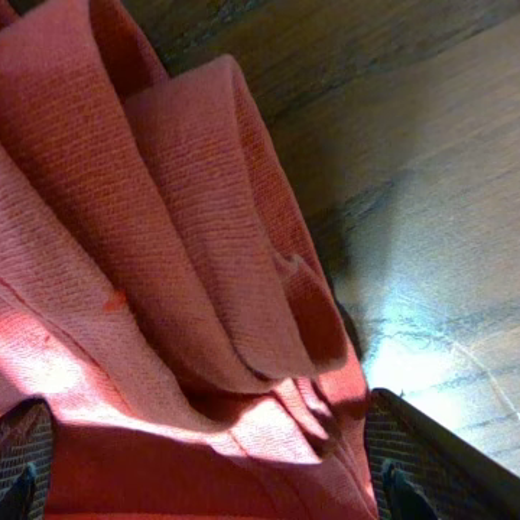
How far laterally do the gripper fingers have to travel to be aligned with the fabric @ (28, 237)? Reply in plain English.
The horizontal offset in the image from the tool tip to the fabric @ (28, 237) is 2.2 cm left.
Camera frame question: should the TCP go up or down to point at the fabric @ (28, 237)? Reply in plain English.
In the wrist camera image, pointing straight at the fabric @ (28, 237) requires the gripper to move up.
